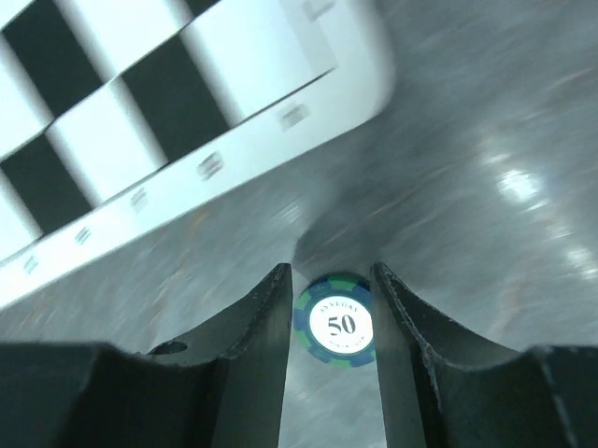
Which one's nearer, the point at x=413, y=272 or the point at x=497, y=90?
the point at x=497, y=90

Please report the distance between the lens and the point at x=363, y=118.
13.1 centimeters

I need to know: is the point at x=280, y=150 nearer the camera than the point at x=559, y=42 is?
no

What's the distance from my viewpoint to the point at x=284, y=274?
13.0 centimeters

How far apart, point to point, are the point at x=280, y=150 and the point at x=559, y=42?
9.1 centimeters

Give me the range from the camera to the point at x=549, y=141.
11.7 centimeters

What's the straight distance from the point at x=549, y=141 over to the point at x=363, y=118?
5.8 centimeters

